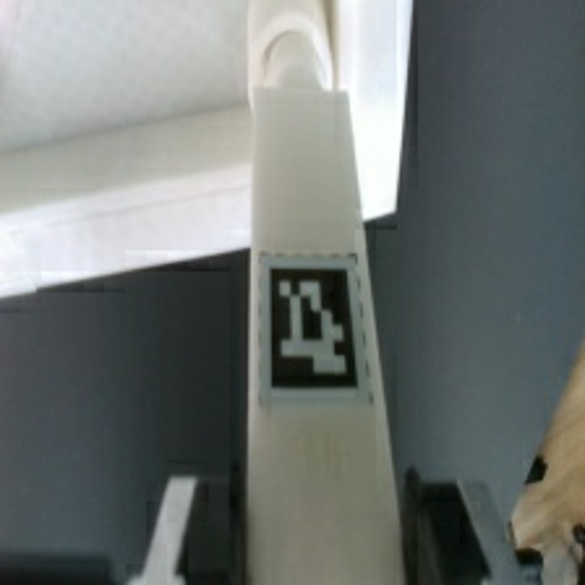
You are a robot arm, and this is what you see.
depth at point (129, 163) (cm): 18.3
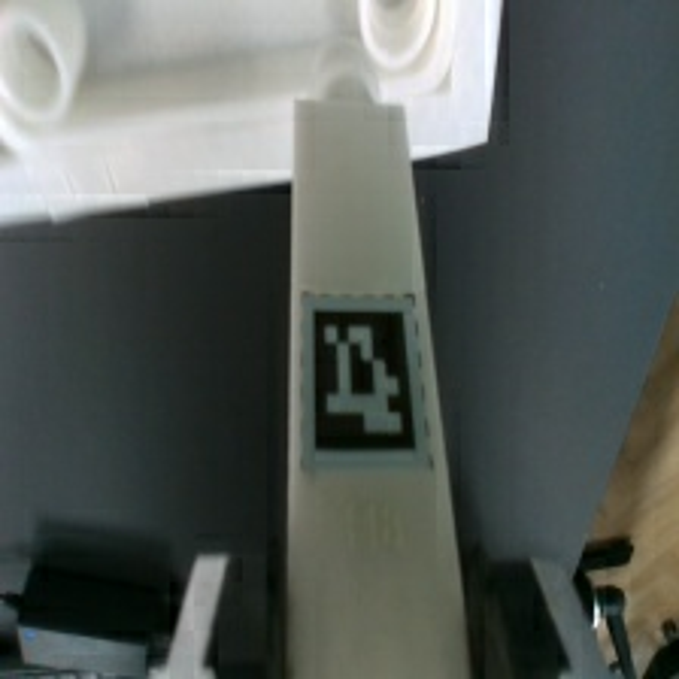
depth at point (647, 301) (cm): 33.7
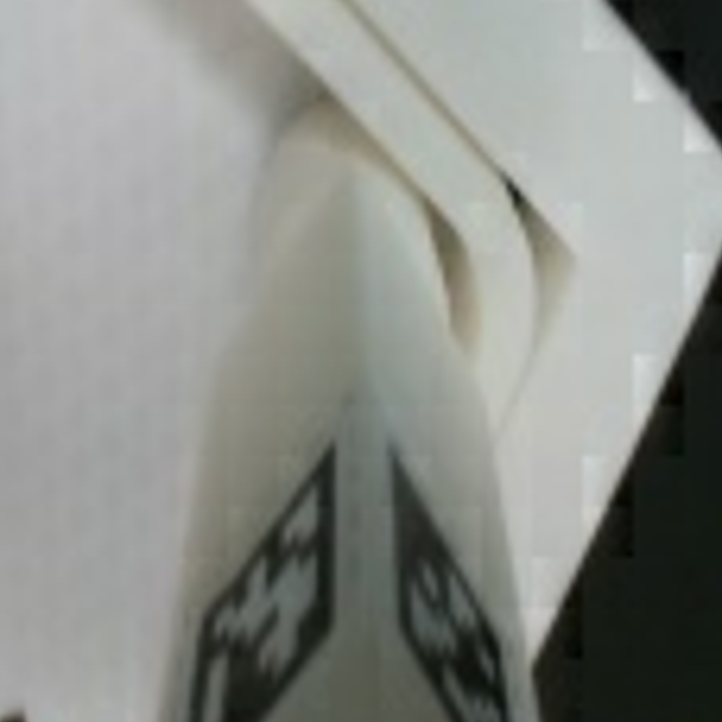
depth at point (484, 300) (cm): 15.9
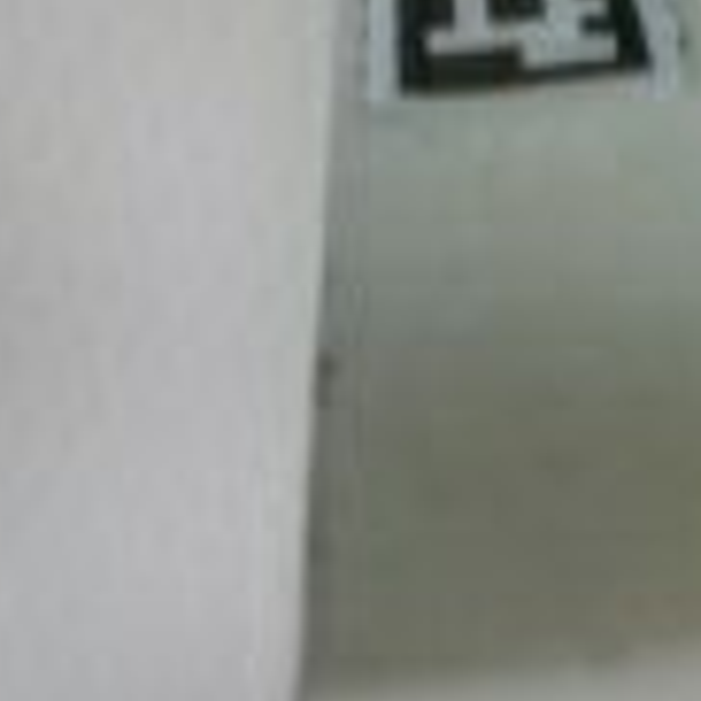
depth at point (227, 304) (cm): 20.7
